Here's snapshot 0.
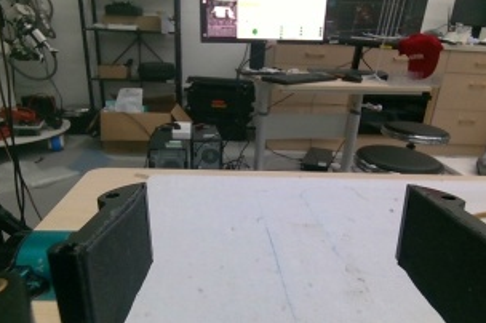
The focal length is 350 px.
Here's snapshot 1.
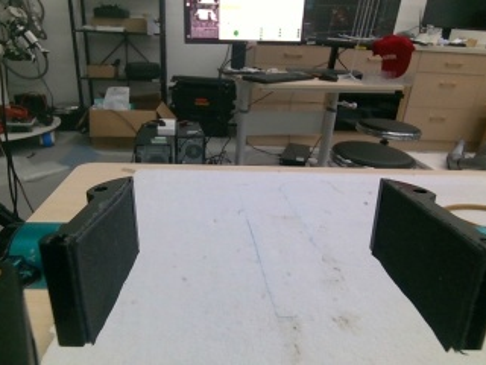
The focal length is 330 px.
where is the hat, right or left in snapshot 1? Right
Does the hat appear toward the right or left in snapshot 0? Right
